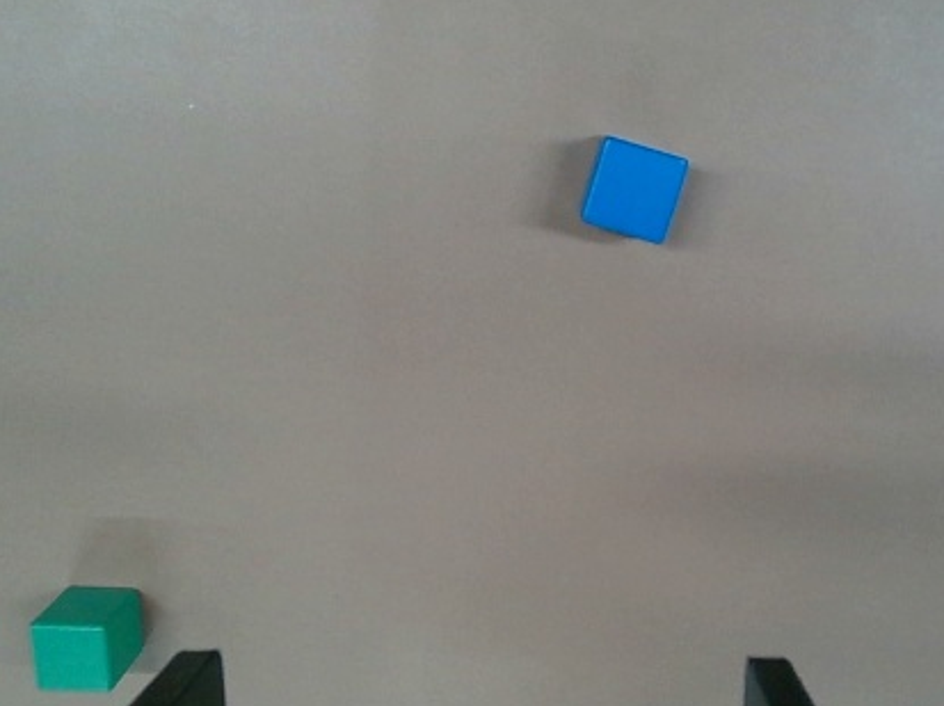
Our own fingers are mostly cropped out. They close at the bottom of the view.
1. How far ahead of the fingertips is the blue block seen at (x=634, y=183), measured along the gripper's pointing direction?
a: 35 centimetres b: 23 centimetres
a: 35 centimetres
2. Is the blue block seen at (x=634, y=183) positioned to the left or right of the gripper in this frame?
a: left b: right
b: right
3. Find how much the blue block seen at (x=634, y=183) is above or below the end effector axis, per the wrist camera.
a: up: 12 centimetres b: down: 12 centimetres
a: up: 12 centimetres
